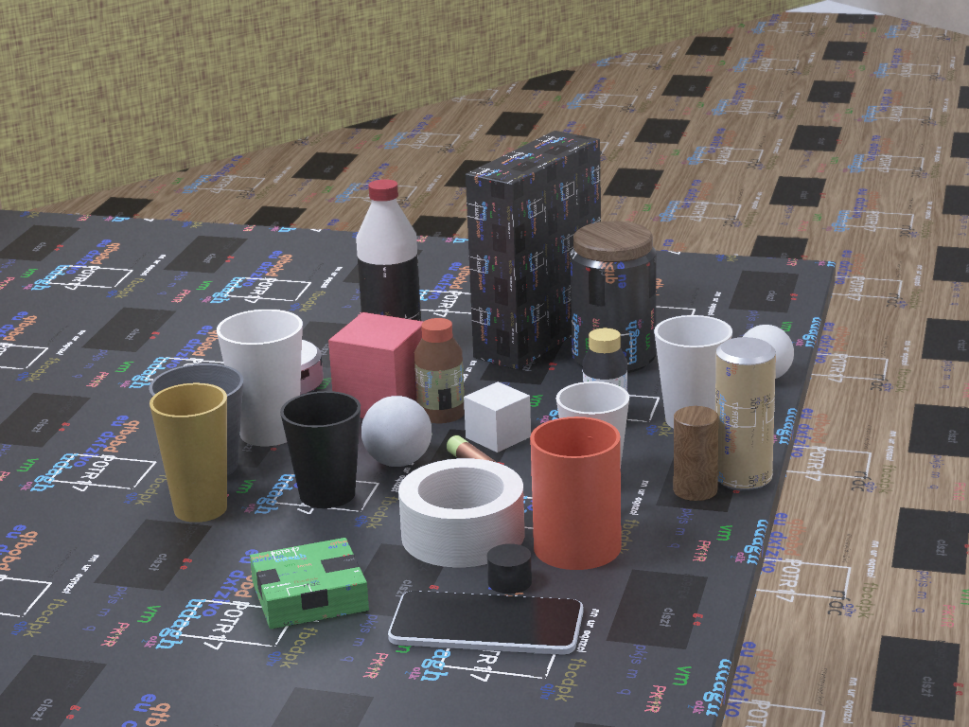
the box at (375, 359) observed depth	1.91 m
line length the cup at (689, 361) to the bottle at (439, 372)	0.24 m
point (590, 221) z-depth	2.09 m
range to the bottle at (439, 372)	1.91 m
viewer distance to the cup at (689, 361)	1.85 m
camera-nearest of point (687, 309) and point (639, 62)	point (687, 309)
